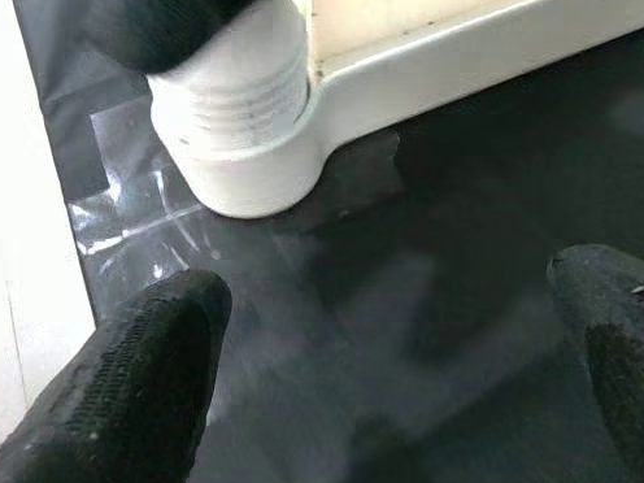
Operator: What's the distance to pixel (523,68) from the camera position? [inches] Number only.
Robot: 9.2
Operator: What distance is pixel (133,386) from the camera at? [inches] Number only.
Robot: 2.7
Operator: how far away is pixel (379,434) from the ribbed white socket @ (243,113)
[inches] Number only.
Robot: 4.2
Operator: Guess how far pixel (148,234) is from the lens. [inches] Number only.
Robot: 8.3
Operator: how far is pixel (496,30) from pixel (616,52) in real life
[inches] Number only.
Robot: 2.7
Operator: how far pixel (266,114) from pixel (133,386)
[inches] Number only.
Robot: 4.8
